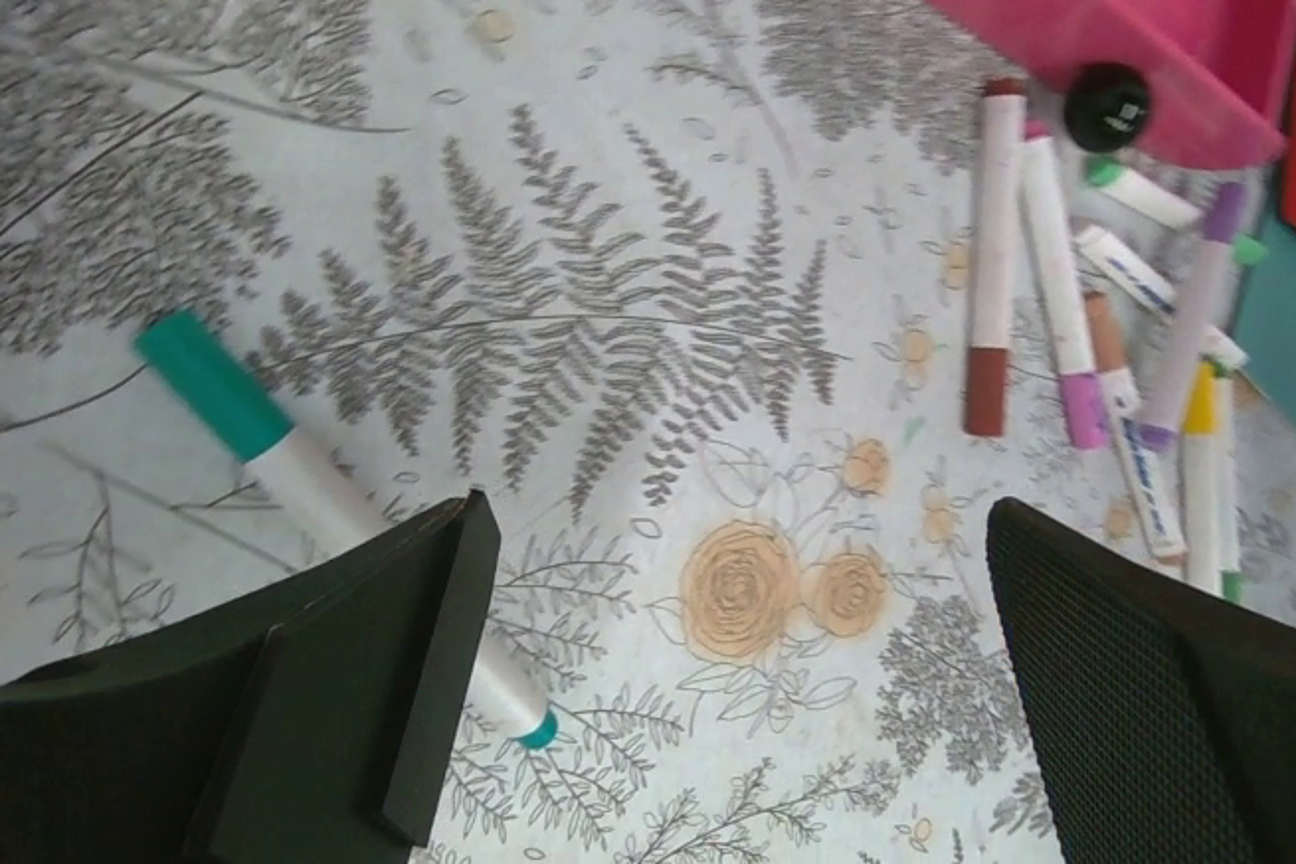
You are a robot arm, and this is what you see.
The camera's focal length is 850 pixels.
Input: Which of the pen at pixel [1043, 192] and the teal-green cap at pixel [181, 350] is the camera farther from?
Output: The pen.
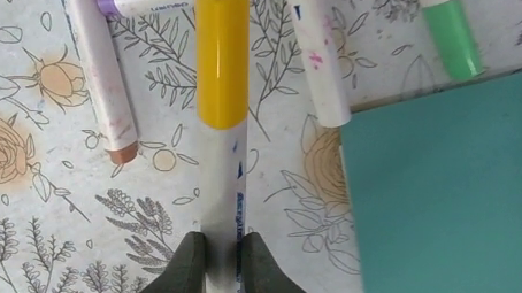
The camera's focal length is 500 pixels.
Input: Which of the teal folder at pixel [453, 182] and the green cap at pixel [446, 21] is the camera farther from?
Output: The teal folder.
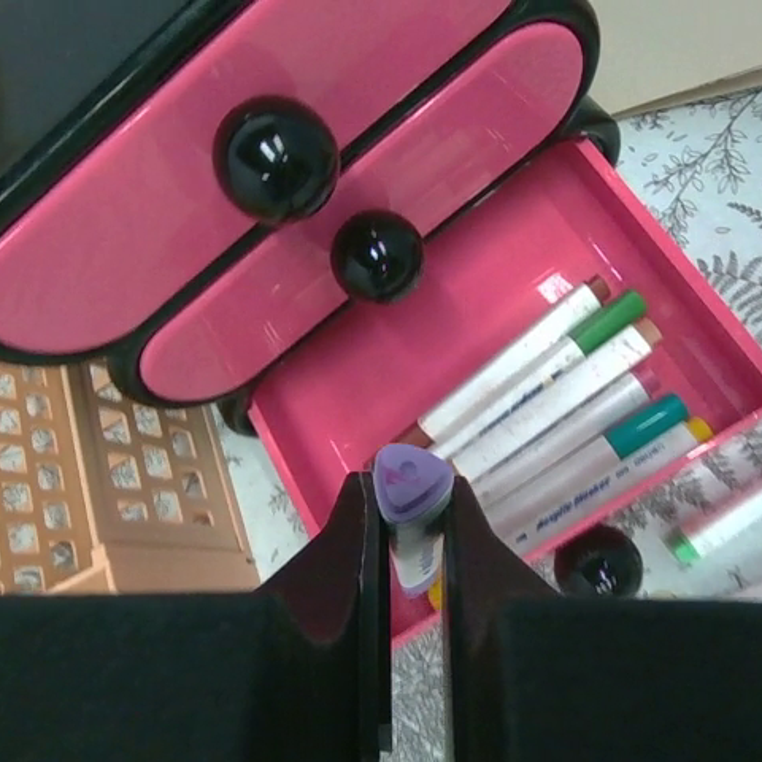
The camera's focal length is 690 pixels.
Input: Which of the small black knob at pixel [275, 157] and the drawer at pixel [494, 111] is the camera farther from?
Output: The drawer.
